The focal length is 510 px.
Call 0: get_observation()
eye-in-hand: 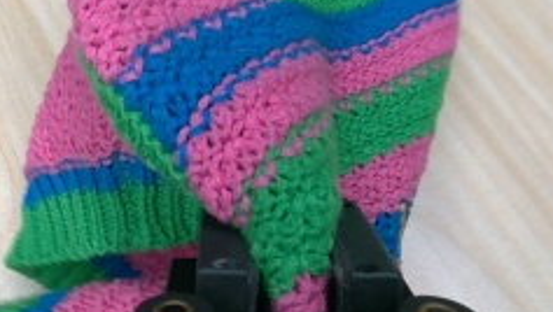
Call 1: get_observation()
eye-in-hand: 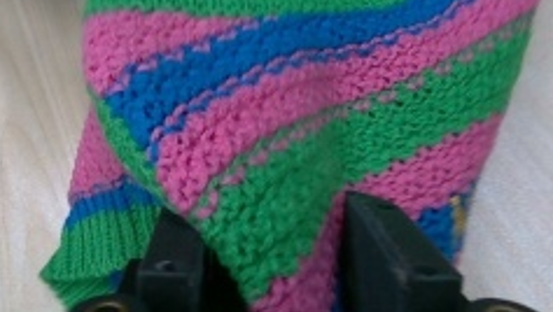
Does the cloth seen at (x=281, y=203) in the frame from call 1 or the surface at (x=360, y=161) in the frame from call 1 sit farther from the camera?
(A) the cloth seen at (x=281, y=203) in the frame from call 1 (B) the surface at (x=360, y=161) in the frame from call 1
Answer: B
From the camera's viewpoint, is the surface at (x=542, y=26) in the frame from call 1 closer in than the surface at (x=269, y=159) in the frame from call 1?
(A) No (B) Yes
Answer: A
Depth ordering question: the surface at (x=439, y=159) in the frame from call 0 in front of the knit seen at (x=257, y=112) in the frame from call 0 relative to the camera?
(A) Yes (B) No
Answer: B
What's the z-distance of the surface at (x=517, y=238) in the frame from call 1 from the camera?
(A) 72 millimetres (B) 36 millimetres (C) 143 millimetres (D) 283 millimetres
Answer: C
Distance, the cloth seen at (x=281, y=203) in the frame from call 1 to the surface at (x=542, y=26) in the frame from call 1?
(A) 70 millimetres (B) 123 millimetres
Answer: B
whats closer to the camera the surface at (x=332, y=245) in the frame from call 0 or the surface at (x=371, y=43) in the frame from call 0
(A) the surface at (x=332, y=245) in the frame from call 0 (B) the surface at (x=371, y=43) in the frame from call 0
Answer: A
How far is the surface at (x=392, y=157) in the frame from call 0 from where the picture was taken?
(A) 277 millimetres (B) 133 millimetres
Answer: B
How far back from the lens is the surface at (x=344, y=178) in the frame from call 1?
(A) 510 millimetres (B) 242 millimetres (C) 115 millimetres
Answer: C
